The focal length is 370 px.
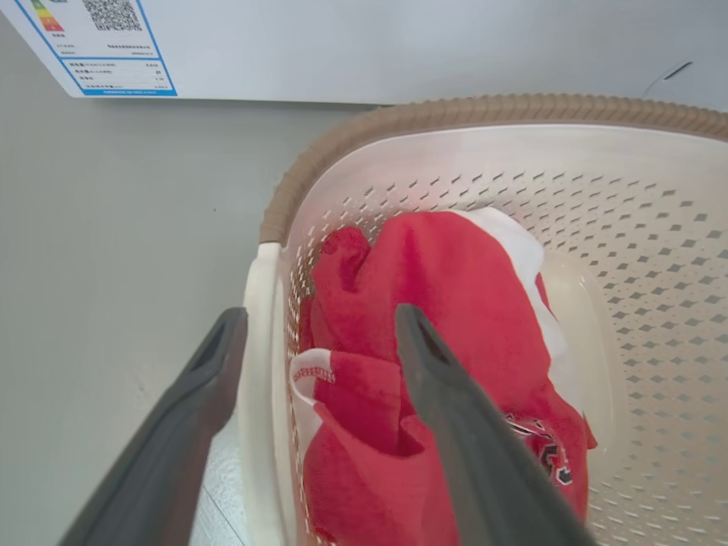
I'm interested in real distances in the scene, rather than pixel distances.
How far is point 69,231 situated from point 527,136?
0.989 ft

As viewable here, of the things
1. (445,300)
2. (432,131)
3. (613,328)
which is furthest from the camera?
(613,328)

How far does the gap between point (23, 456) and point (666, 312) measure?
44.2 cm

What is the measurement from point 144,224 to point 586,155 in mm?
283

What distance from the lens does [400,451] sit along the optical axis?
15.4cm

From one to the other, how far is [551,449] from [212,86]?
1.027 ft

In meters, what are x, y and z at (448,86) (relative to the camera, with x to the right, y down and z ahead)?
(0.060, -0.134, 0.265)

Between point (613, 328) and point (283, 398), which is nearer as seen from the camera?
point (283, 398)

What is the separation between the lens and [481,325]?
197 millimetres

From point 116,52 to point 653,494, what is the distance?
0.44 metres

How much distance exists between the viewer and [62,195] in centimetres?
25.0

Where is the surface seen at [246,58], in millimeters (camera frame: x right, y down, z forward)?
(-75, -138, 224)

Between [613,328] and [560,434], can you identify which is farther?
[613,328]

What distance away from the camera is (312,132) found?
29.0 centimetres

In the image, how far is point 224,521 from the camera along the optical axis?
235 mm

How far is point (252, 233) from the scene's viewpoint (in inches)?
10.68

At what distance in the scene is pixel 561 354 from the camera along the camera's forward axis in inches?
9.51

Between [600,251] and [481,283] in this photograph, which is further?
[600,251]

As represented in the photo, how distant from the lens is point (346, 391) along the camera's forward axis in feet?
0.51

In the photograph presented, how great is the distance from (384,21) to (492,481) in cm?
22.9

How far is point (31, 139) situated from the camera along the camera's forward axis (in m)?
0.25

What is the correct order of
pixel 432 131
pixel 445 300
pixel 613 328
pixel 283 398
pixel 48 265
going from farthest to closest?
1. pixel 613 328
2. pixel 48 265
3. pixel 445 300
4. pixel 432 131
5. pixel 283 398

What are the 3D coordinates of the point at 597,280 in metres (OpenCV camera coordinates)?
(0.178, 0.006, 0.298)
